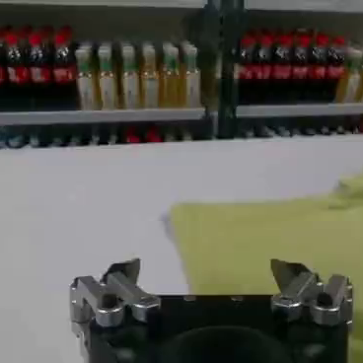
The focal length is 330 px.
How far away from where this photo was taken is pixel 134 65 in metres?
1.099

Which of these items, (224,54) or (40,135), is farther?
(40,135)

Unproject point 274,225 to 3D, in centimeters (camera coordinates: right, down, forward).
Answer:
(12.1, 5.7, 42.0)

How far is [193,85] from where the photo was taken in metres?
1.141

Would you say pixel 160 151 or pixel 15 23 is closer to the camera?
pixel 160 151

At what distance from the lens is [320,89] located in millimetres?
1230

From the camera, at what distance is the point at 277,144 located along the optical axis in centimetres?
68.1

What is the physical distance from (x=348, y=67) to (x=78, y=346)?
1.304m

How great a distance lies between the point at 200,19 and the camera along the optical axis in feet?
3.846

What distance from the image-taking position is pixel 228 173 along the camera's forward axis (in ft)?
1.816

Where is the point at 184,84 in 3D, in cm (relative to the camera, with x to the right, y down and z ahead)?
(1.3, -33.9, 114.1)

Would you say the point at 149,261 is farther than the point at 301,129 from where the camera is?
No

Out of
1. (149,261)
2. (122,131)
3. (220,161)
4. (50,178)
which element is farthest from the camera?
(122,131)

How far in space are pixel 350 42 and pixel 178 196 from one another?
1293 millimetres

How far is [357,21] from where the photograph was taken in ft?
4.746

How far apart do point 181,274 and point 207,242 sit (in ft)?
0.210

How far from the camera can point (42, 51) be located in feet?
3.406

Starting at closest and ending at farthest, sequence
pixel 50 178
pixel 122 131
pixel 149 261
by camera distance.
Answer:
pixel 149 261 → pixel 50 178 → pixel 122 131

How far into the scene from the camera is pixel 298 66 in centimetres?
117.5

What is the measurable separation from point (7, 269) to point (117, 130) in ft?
3.387

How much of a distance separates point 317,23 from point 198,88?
69.9 centimetres

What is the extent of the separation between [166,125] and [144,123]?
0.095 meters

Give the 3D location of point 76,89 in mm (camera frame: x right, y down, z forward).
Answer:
(-352, -309, 1101)
